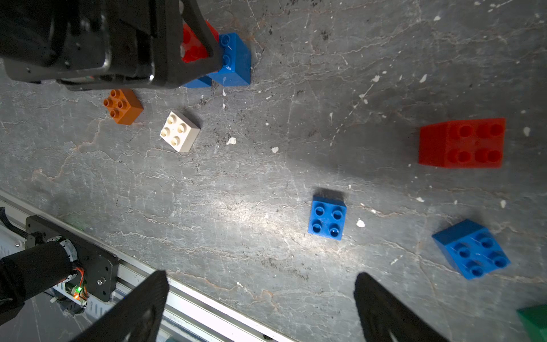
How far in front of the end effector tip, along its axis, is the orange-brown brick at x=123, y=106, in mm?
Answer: 174 mm
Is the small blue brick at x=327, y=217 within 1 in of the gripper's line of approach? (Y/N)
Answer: N
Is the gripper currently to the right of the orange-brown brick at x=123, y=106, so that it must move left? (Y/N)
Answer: Y
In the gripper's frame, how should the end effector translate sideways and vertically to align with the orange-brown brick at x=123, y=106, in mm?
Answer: 170 mm left, then 50 mm up
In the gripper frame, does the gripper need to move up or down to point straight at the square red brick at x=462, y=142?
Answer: up
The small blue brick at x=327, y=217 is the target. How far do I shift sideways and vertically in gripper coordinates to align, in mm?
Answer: 59 mm right, then 31 mm down
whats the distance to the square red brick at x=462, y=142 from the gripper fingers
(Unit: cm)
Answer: 16.0 cm
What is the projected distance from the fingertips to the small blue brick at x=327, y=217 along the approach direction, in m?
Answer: 0.083 m
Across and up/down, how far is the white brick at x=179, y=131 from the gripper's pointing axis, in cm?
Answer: 9.6 cm left, then 2.9 cm up
